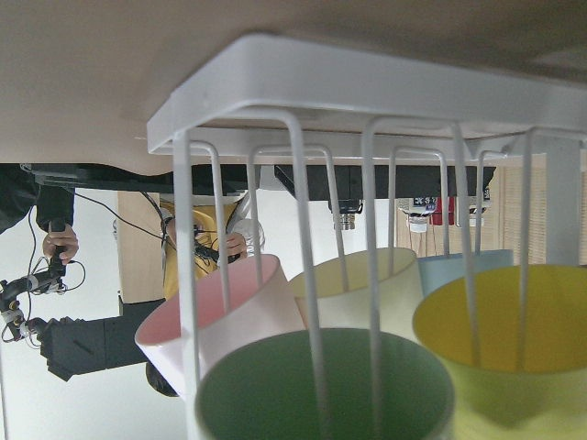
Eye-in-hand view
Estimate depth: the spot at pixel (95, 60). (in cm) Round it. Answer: 11 centimetres
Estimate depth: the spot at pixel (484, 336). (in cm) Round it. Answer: 18 centimetres
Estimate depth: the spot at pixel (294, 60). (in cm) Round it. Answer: 9 centimetres
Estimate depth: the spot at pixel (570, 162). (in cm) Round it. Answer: 24 centimetres
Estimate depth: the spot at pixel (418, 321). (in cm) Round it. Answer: 17 centimetres
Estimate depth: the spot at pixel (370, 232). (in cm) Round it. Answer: 15 centimetres
